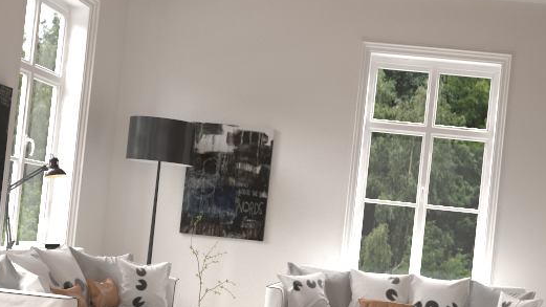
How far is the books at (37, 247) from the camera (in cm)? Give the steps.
Edge pixels: (13, 247), (59, 247)
Real size ≈ 31.9 cm
Size in the image = 59 - 13 = 46 px
Focal length ≈ 930 px
Distance from the camera = focal length * real size / size in the image = 930 * 31.9 / 46 = 644.9 cm
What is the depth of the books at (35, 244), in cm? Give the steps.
Edge pixels: (17, 244), (65, 244)
Real size ≈ 32.9 cm
Size in the image = 65 - 17 = 48 px
Distance from the camera = focal length * real size / size in the image = 930 * 32.9 / 48 = 637.4 cm
